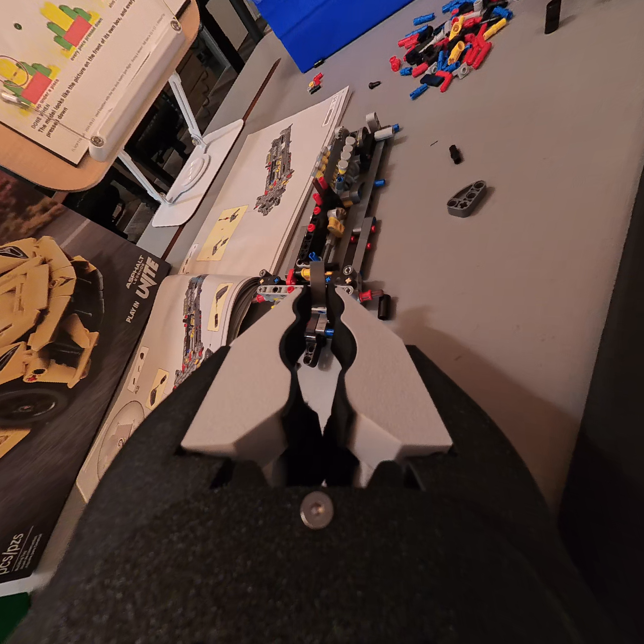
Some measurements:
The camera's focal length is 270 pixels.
Input: depth from camera for the grey curved liftarm at (x=467, y=198)
Answer in inches.
Output: 6.8 inches
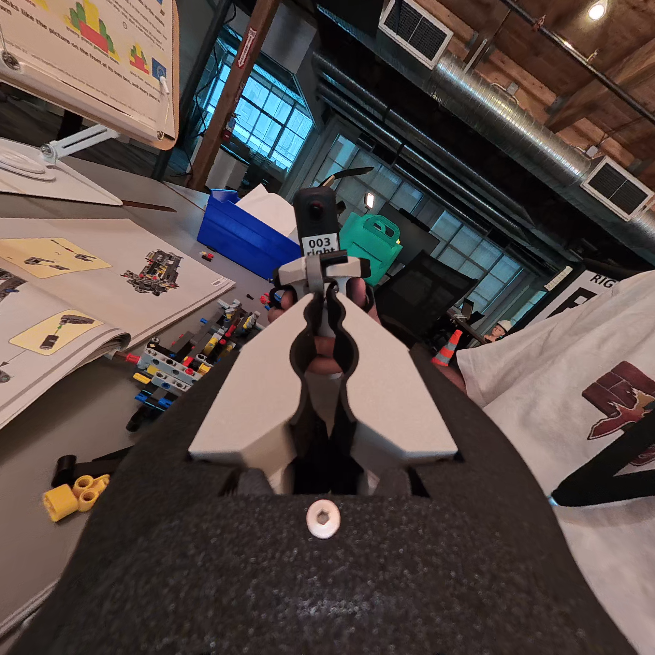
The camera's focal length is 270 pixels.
Input: depth from camera for the black pin at (x=335, y=257)
Answer in inches.
Output: 6.1 inches
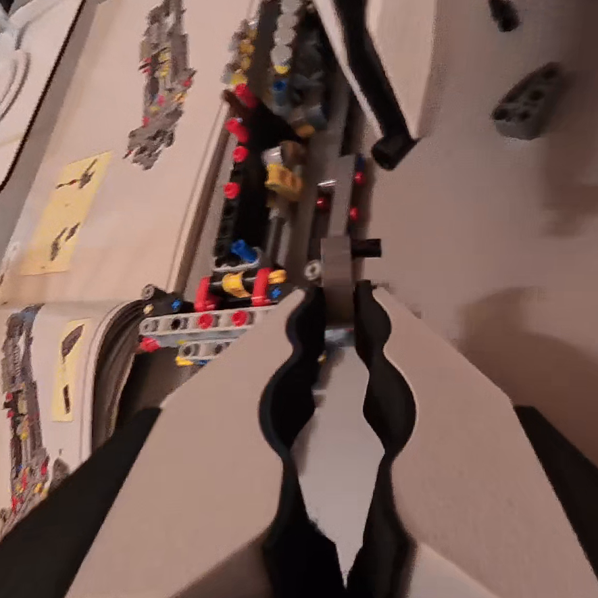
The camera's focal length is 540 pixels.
Input: depth from camera for the spot at pixel (x=127, y=559)
Answer in inches.
Output: 2.7 inches
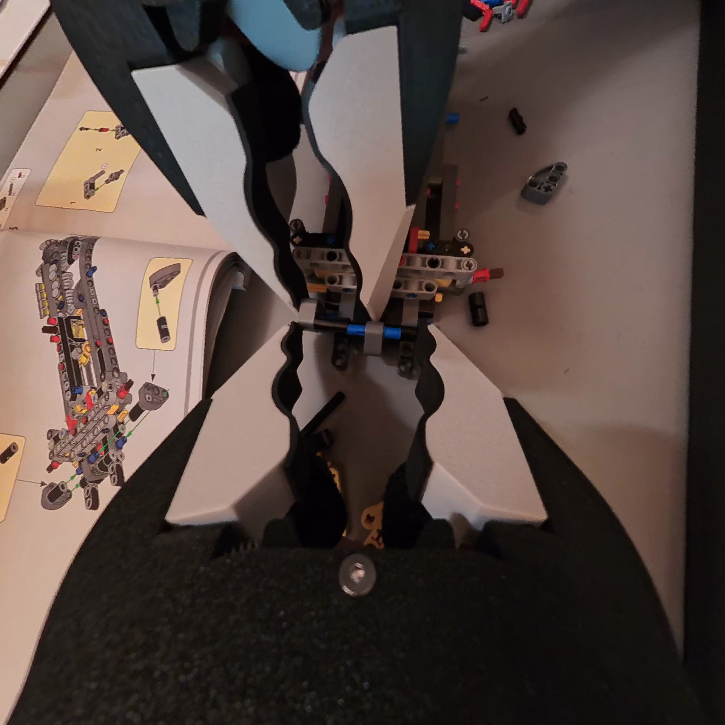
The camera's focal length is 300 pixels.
Input: depth from camera for the counter at (x=588, y=353)
Answer in inches.
Output: 5.9 inches
